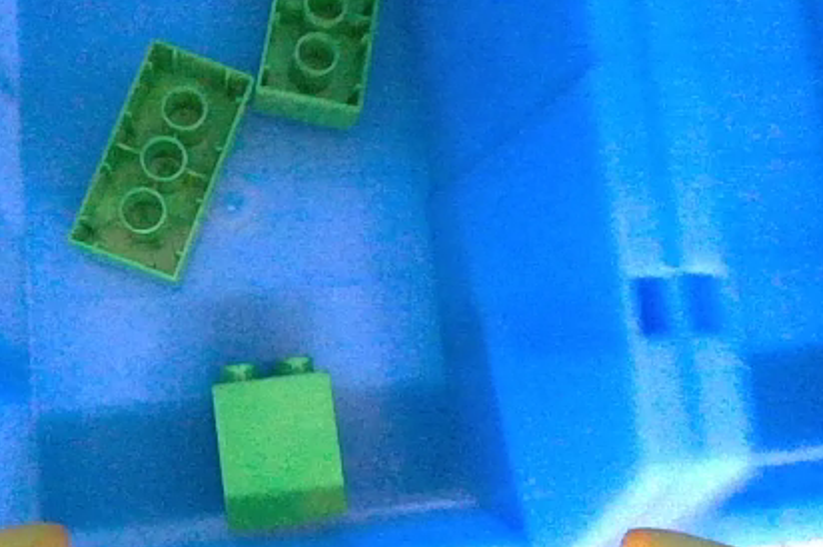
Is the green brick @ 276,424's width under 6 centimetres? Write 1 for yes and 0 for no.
1

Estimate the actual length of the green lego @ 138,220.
6.3 centimetres

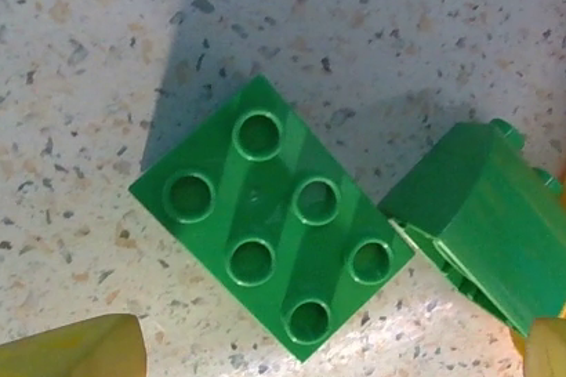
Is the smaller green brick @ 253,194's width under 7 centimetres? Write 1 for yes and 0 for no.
1

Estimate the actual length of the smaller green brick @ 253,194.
4.6 centimetres

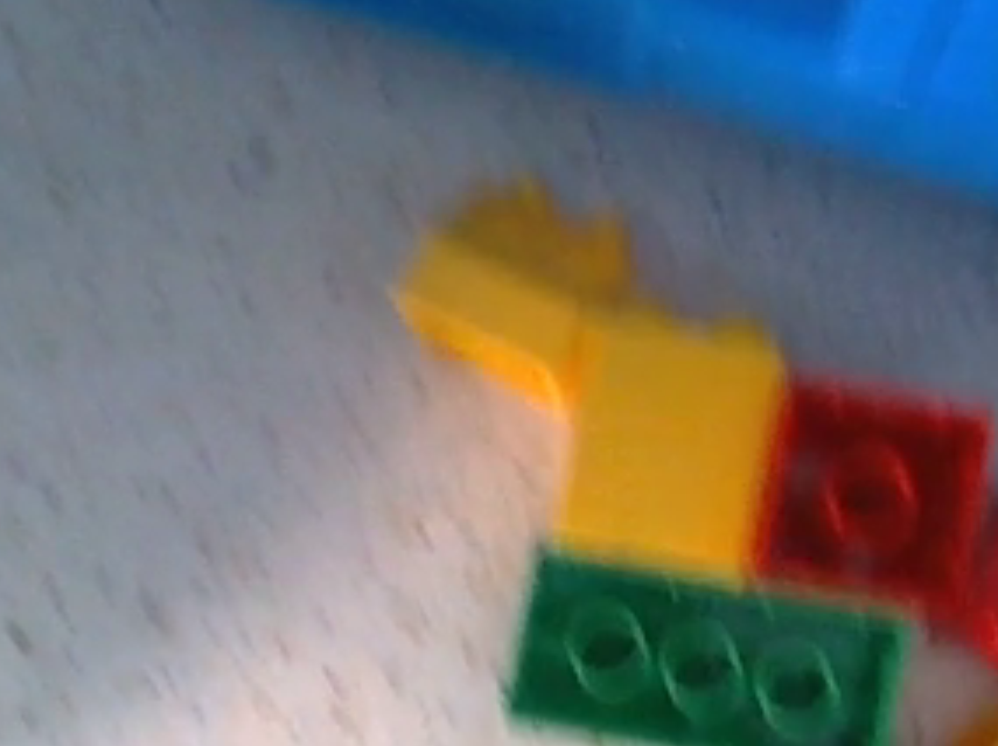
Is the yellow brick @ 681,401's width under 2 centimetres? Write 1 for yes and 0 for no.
0

